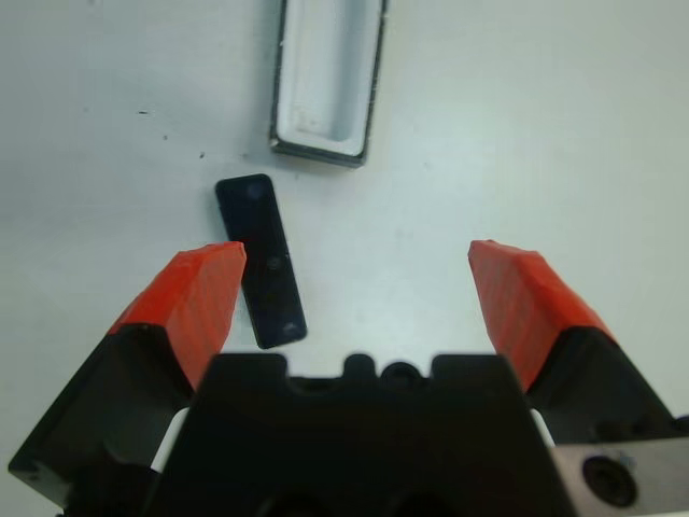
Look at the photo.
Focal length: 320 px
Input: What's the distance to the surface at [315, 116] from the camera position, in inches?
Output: Around 6.5 inches.
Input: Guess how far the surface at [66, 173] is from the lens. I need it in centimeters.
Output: Around 14.5 centimeters.
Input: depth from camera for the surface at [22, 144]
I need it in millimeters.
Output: Around 139 millimeters.
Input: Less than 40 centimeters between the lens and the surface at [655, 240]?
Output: Yep.
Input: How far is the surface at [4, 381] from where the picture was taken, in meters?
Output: Around 0.155 meters.
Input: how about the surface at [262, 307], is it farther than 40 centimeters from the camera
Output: Nope.
